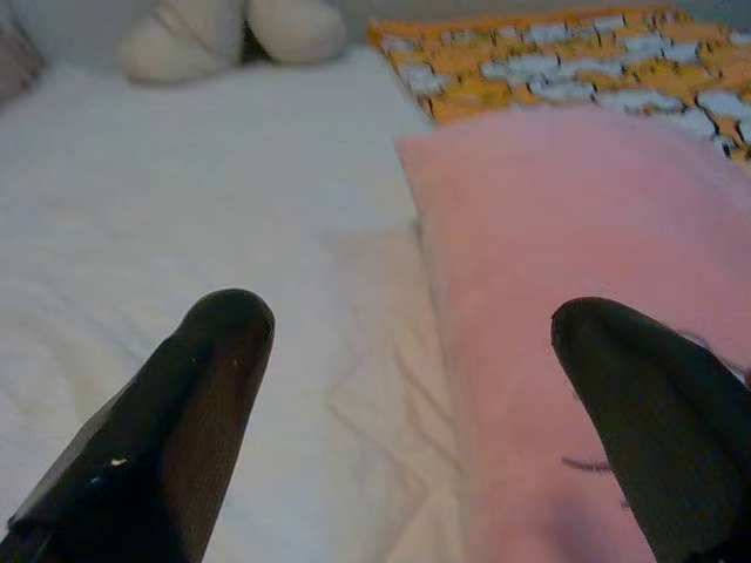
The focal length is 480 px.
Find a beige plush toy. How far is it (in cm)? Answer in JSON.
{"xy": [189, 40], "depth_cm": 94.9}
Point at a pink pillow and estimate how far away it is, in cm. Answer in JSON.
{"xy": [548, 208], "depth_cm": 27.9}
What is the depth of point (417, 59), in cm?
96.1
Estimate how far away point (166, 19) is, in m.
0.951
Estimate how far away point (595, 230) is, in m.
0.256
